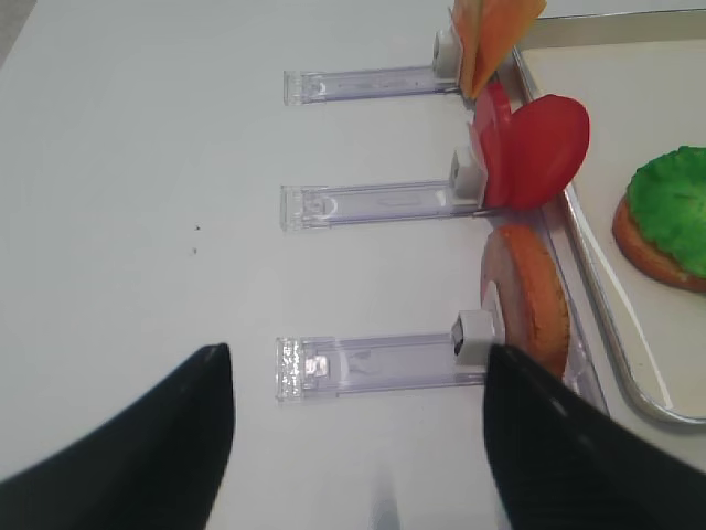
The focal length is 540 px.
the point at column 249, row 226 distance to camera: 0.397 meters.
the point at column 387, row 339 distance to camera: 0.338 meters.
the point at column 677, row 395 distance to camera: 0.311 meters.
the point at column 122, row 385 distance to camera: 0.330 meters.
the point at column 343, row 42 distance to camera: 0.519 meters.
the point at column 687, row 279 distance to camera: 0.344 meters.
